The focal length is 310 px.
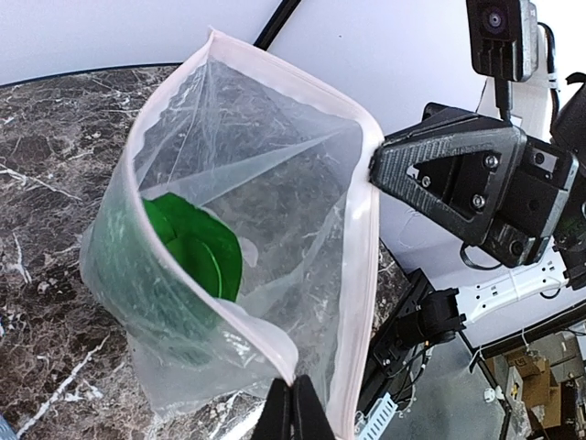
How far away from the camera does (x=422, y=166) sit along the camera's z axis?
0.17 m

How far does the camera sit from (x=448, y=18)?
0.50 metres

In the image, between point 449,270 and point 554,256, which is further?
point 449,270

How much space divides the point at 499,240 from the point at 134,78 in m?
0.65

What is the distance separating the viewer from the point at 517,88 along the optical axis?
133mm

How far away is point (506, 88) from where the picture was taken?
0.13 meters

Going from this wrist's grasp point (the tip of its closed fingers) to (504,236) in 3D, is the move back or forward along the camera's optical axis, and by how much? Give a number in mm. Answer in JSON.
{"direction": "forward", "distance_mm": 43}

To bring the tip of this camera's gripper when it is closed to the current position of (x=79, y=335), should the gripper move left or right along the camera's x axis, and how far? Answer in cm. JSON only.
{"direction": "left", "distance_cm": 23.5}

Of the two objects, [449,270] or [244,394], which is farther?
[449,270]

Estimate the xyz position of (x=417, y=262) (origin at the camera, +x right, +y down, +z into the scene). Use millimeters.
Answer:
(329, 103, 734)

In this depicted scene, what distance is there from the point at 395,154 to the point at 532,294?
45.1 cm

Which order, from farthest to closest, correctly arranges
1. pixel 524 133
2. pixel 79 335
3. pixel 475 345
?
pixel 475 345
pixel 79 335
pixel 524 133

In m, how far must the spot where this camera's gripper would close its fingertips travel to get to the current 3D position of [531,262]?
0.14

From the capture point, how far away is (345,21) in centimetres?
63.9

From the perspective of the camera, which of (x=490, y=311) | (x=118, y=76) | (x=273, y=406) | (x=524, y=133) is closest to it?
(x=273, y=406)

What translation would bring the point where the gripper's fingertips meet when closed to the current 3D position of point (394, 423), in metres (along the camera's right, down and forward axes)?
(0.185, 0.295, 0.349)

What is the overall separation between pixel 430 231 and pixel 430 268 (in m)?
0.10

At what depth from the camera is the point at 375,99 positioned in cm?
66.8

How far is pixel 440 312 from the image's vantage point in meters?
0.46

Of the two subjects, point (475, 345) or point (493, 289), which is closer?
point (493, 289)

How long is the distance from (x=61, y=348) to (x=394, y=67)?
2.525ft

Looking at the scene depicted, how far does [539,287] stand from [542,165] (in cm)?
37.8

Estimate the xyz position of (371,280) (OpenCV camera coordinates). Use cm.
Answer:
(3.5, 2.5, 12.5)

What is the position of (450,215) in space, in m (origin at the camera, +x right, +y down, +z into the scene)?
(0.079, -0.003, 0.136)

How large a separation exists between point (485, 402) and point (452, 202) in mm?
793

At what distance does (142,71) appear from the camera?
556 millimetres

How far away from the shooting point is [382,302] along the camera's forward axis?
1.921 feet
